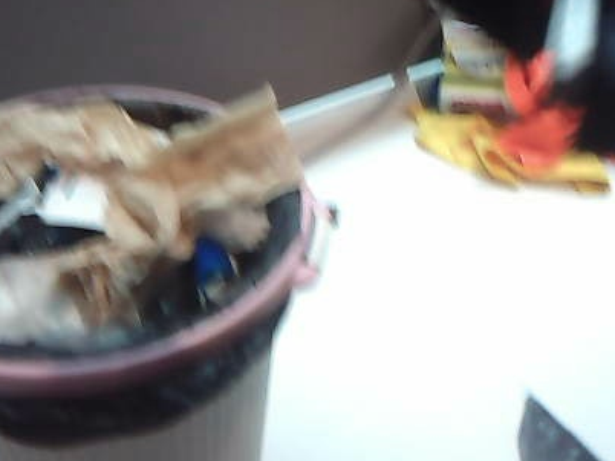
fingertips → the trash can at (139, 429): 0.264 m
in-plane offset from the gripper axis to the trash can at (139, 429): left by 0.076 m, then down by 0.194 m
